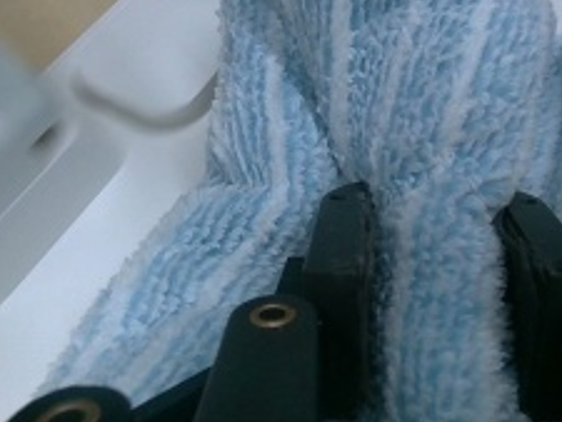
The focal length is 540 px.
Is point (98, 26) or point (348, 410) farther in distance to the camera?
point (98, 26)

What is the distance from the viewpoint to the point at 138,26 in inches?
7.07

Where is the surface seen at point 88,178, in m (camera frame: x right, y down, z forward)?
(-0.048, -0.008, 0.148)

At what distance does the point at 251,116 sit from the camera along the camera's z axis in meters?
0.11

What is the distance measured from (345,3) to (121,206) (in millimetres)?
82

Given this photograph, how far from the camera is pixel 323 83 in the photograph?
0.10 metres

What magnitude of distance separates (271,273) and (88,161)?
0.238 feet

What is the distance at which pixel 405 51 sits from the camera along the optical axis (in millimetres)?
94

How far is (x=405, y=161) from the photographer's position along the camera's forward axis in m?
0.09

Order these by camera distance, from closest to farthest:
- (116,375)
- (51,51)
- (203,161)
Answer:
(116,375) < (203,161) < (51,51)

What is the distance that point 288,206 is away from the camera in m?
0.10

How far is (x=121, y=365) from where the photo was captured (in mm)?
90

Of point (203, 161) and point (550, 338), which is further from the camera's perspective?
point (203, 161)

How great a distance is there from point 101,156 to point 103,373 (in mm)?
74

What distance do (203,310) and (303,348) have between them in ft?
0.11

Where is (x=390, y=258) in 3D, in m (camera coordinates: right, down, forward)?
(0.018, 0.008, 0.086)

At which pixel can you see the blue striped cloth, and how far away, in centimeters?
(438, 56), 9.1 centimeters

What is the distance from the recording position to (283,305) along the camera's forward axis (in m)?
0.07
